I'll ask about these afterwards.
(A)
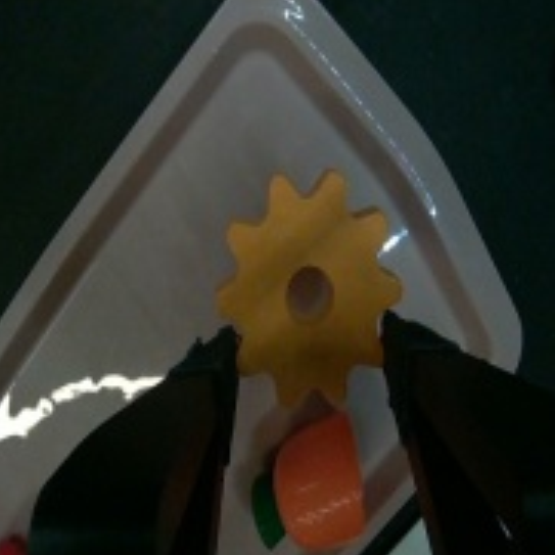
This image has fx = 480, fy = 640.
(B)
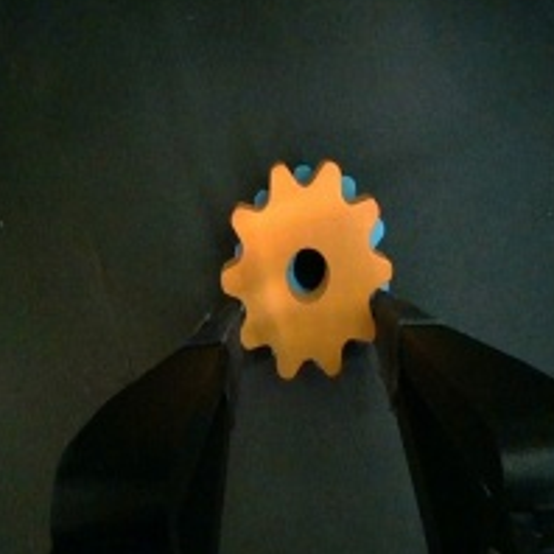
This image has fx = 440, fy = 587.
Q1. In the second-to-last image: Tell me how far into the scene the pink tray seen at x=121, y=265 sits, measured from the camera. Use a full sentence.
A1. The camera sees the pink tray seen at x=121, y=265 at a depth of 0.187 m.

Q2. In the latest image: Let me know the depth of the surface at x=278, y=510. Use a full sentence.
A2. Measured from the camera, the surface at x=278, y=510 is 0.169 m away.

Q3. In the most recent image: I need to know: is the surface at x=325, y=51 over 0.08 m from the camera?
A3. yep

